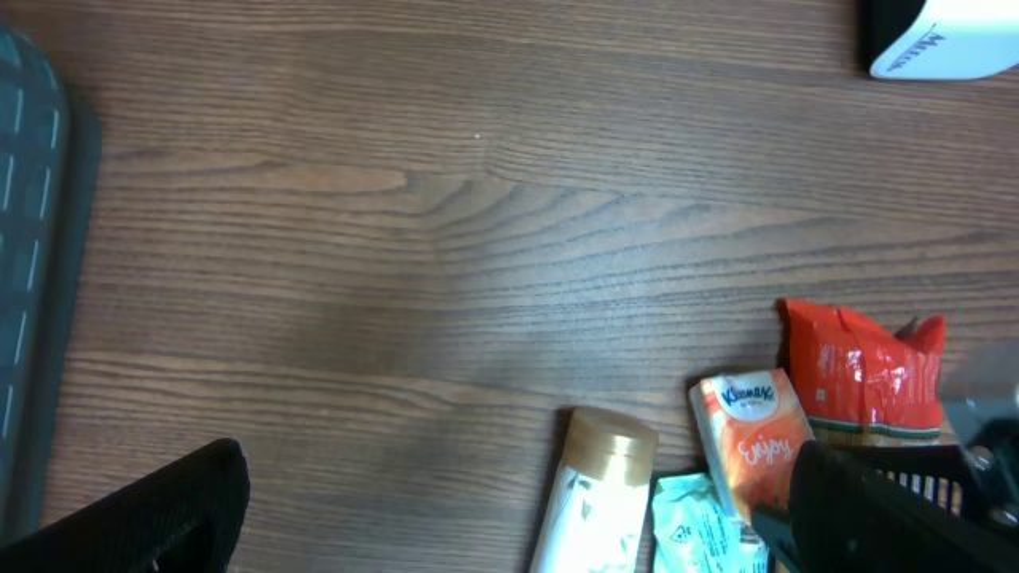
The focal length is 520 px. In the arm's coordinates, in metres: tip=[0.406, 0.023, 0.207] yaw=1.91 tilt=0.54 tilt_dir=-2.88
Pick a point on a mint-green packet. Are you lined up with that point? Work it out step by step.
Mint-green packet: at (709, 543)
Spot straight below the gripper: (493, 374)
Offset right in the image ~ 0.118 m
Offset up in the image ~ -0.089 m
Image right, in the arm's axes = (cos(yaw), sin(yaw)) = (cos(1.91), sin(1.91)) = (-0.333, 0.943)
Image up, in the arm's axes = (-sin(yaw), cos(yaw)) = (-0.943, -0.333)
Move = offset right * image right + offset up * image up = 0.118 * (-0.333, 0.943) + (-0.089) * (-0.943, -0.333) = (0.045, 0.141) m
Goal = tip + move = (0.406, 0.023) + (0.045, 0.141) = (0.451, 0.164) m
Distance to move = sqrt(0.045**2 + 0.141**2) = 0.148 m
Lined up (within 0.02 m)? 0.148 >= 0.02, so no
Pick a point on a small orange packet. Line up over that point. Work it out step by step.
Small orange packet: at (749, 413)
Spot straight below the gripper: (493, 374)
Offset right in the image ~ 0.139 m
Offset up in the image ~ -0.018 m
Image right, in the arm's axes = (cos(yaw), sin(yaw)) = (cos(1.91), sin(1.91)) = (-0.333, 0.943)
Image up, in the arm's axes = (-sin(yaw), cos(yaw)) = (-0.943, -0.333)
Move = offset right * image right + offset up * image up = 0.139 * (-0.333, 0.943) + (-0.018) * (-0.943, -0.333) = (-0.029, 0.137) m
Goal = tip + move = (0.406, 0.023) + (-0.029, 0.137) = (0.377, 0.160) m
Distance to move = sqrt((-0.029)**2 + 0.137**2) = 0.140 m
Lined up to begin with (within 0.02 m)? 0.140 >= 0.02, so no
